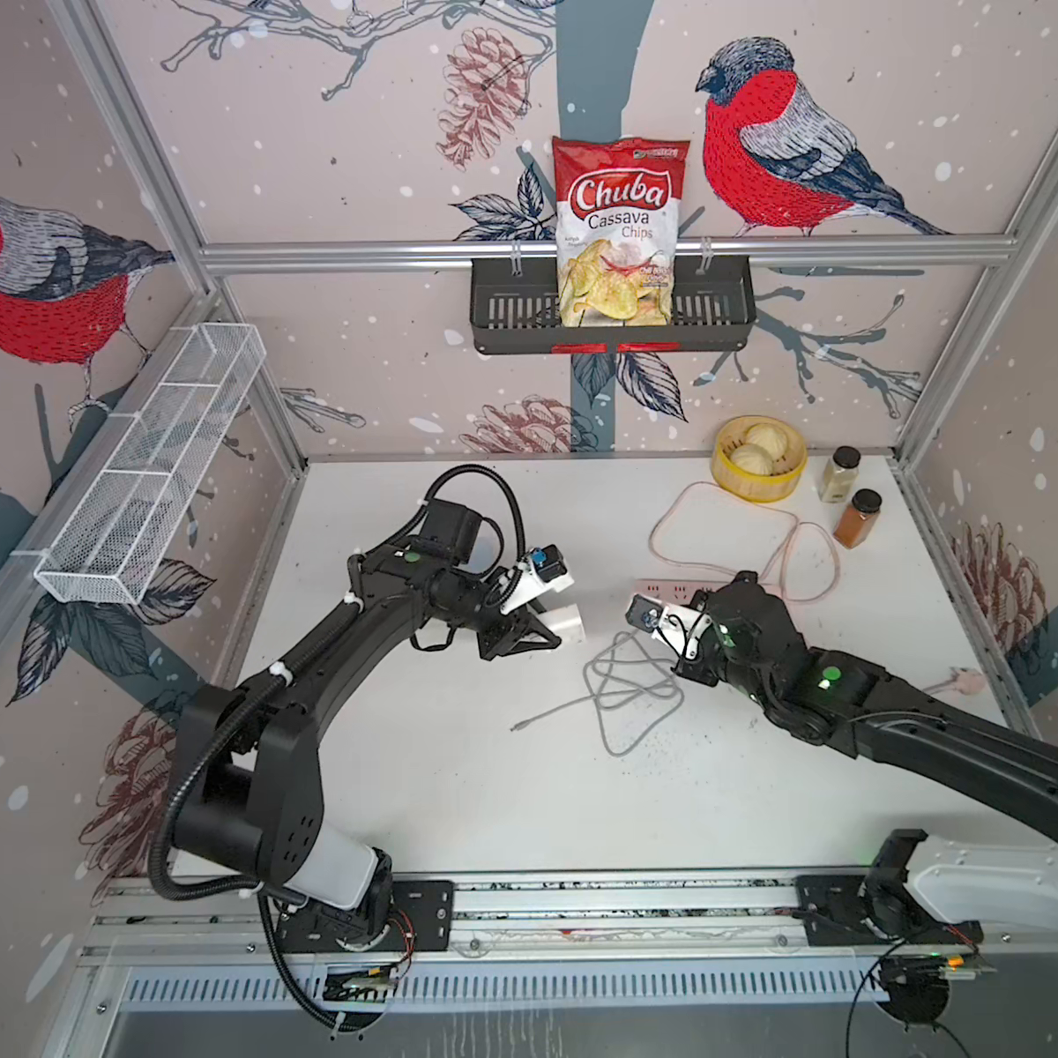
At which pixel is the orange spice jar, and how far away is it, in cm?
(856, 523), 104.2 cm
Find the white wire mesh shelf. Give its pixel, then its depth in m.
(112, 535), 0.721 m
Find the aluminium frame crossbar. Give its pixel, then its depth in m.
(827, 254), 0.960 m
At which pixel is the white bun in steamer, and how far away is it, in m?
(763, 444), 1.173 m
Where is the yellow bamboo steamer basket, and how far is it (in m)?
(759, 459), 1.128 m
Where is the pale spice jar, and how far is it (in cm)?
(836, 484), 111.8 cm
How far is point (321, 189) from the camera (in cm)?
90.8
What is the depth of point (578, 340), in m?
0.90
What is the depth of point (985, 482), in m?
1.09
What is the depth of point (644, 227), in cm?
85.6
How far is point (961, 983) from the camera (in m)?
0.70
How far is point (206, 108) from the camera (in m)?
0.81
